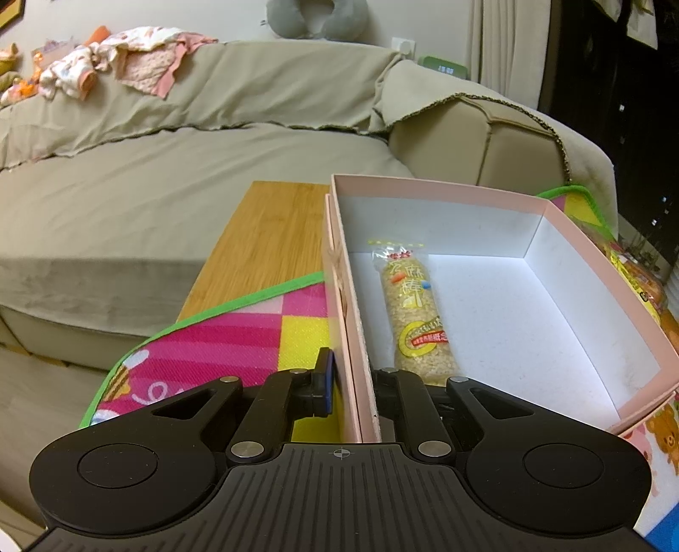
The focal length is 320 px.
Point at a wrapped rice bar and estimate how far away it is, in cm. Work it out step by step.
Pixel: (414, 314)
Endpoints: (389, 319), (435, 305)
Span in the image = sqrt((435 - 389)**2 + (319 - 305)**2) = 48 px
Real span ~ 2.9 cm
Depth = focal length * real span / span in the image = 320 * 2.9 / 48 = 19.3 cm
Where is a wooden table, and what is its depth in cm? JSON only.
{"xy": [272, 237], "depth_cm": 28.1}
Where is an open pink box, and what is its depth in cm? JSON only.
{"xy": [594, 263], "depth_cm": 17.4}
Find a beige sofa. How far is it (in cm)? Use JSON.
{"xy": [170, 178], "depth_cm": 51.4}
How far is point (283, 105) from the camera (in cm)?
80.8
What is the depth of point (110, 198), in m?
0.467
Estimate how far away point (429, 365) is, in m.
0.153
